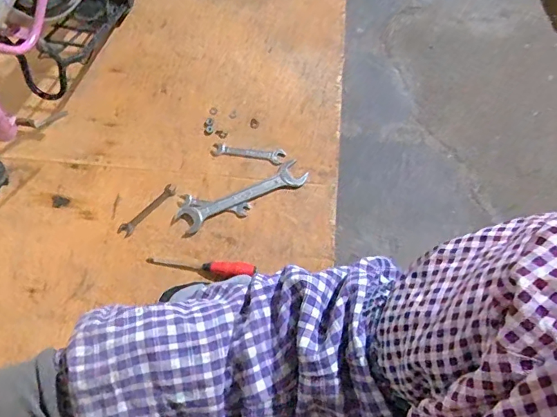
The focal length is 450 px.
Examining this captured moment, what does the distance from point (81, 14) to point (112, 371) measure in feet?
3.014

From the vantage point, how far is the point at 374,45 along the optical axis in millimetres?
1072

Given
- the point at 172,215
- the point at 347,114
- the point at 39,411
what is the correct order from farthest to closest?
the point at 347,114, the point at 172,215, the point at 39,411

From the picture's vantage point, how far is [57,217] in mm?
924

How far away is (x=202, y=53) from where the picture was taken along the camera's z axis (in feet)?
3.412

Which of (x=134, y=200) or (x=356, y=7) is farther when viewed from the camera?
(x=356, y=7)

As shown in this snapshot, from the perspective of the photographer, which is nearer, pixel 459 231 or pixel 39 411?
pixel 39 411

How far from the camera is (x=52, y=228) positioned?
918mm

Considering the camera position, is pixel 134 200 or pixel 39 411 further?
pixel 134 200

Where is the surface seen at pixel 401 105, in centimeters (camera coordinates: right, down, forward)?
(30.2, -25.3, 109.5)

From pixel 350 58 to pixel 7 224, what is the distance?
83.3 centimetres

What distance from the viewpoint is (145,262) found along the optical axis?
2.986 ft

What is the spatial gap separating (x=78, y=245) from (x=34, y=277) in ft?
0.331

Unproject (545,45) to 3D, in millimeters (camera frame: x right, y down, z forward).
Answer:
(652, -397, 1094)

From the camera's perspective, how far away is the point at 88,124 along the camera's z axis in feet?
3.224

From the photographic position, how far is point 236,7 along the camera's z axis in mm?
1077

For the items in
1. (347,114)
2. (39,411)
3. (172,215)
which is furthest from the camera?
(347,114)

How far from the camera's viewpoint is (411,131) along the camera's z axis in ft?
3.325

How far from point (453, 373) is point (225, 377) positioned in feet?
0.558

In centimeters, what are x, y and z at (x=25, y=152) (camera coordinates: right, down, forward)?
(-54.5, -12.1, 96.3)

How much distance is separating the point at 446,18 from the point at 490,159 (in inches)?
15.96

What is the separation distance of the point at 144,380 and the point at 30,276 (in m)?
0.689

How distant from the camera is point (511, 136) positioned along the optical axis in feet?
3.386
